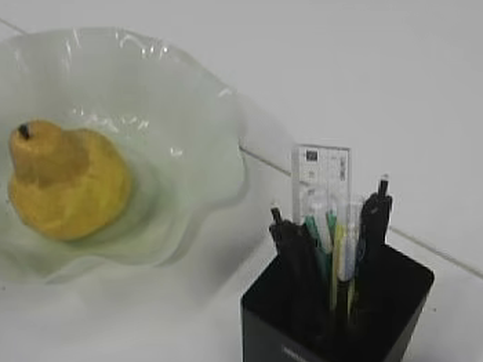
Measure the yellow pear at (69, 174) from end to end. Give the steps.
True size ≈ 7.0 cm
Endpoints: (68, 240), (71, 130)
Size in pixels = √((71 − 68)² + (240 − 130)²) = 110 px
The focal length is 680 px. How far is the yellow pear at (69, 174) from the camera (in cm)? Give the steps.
Depth = focal length × true size / size in pixels = 680 × 7.0 / 110 = 43.3 cm
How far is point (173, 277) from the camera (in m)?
0.46
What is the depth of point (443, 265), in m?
0.48
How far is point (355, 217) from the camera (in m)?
0.34
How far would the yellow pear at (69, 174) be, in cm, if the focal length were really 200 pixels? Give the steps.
Depth = focal length × true size / size in pixels = 200 × 7.0 / 110 = 12.7 cm
